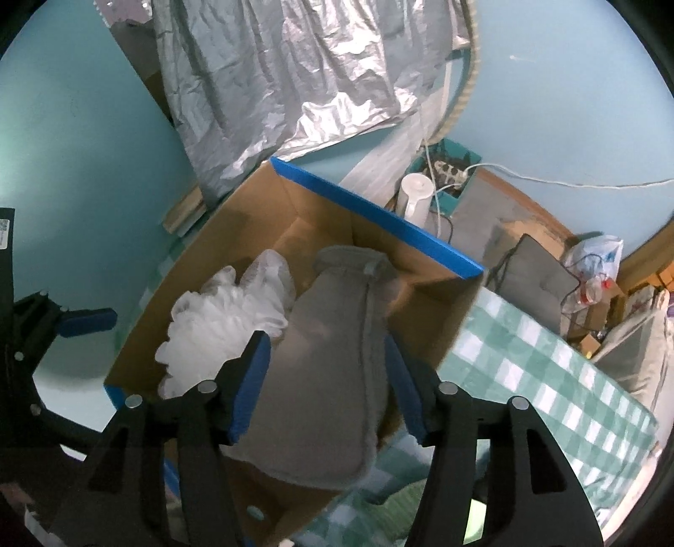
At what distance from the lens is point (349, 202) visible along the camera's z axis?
8.44 inches

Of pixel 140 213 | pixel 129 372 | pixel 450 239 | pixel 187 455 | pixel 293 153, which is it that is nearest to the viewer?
pixel 187 455

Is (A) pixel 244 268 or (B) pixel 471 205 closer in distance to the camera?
(A) pixel 244 268

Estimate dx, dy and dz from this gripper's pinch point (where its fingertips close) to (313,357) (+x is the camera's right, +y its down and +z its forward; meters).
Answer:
(-0.010, 0.026, 0.057)

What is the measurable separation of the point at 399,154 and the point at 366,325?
0.867m

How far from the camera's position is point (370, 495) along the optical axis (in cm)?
19.9

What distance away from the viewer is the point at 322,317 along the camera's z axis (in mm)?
203

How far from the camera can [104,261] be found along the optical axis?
0.275m

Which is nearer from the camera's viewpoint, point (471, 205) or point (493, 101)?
point (493, 101)

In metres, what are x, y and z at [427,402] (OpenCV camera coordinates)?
(0.032, 0.041, 0.070)

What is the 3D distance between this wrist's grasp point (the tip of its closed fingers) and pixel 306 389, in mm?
67

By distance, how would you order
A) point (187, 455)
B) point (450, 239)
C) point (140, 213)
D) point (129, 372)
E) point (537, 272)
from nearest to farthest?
1. point (187, 455)
2. point (129, 372)
3. point (140, 213)
4. point (537, 272)
5. point (450, 239)

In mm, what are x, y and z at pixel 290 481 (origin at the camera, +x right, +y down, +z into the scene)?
(-24, 141, 133)

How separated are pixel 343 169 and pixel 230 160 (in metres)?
0.397

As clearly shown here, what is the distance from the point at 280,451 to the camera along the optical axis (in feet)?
0.478

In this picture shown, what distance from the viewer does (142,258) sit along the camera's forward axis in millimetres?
330

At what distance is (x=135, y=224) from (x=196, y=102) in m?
0.188

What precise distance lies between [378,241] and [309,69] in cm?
29.8

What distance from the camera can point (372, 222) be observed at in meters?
0.215

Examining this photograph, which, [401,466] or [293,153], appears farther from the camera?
[293,153]

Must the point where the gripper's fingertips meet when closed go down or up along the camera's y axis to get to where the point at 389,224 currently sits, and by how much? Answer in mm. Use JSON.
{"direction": "up", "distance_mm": 75}

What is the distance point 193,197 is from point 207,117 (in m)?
0.123

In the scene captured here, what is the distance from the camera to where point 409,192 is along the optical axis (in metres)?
0.838

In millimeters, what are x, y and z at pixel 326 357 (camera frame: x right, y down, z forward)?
(0, 62, 186)

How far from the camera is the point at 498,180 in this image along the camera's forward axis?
1014 mm

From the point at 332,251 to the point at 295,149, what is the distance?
247mm

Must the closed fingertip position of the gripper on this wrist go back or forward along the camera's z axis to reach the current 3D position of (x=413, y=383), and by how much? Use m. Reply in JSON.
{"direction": "back", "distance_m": 0.050}
